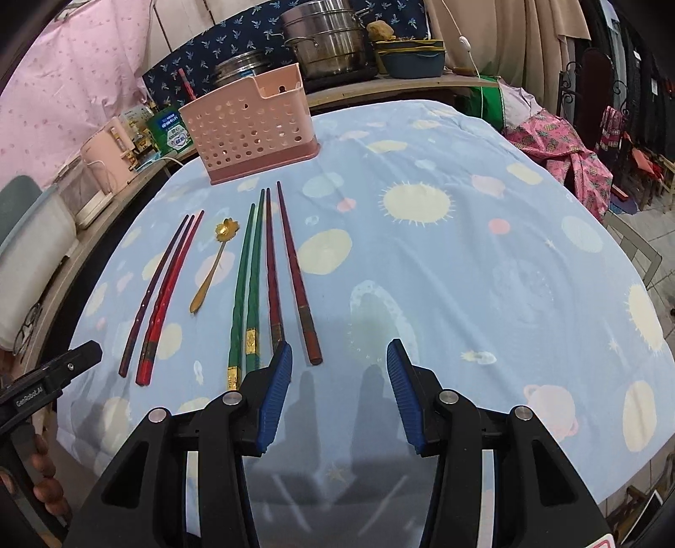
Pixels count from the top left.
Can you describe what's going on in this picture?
Red and green chopsticks and a gold spoon are laid out in front of a holder with holes in it. Metal pots and other household items stand behind them, and the two fingers of a black gripper reach in from the bottom.
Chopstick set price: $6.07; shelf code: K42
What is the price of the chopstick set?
The chopstick set costs $6.07.
Where along the depth axis is the pink perforated utensil holder at x=248, y=130, counting from the camera? A rough figure will do. Tell me briefly.
Its depth is about 304 mm.
depth from camera for the gold flower-headed spoon at x=212, y=266
A rough figure will do. Tell me briefly.
I'd say 229 mm.
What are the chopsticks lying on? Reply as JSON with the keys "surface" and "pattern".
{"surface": "table covered with a light blue cloth", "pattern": "suns, planets and spots"}
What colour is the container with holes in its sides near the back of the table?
The container with holes in its sides is pink.
So how far away from us is the surface at x=279, y=107 in this picture? A rough figure will do. Tell me briefly.
Looks like 284 mm.
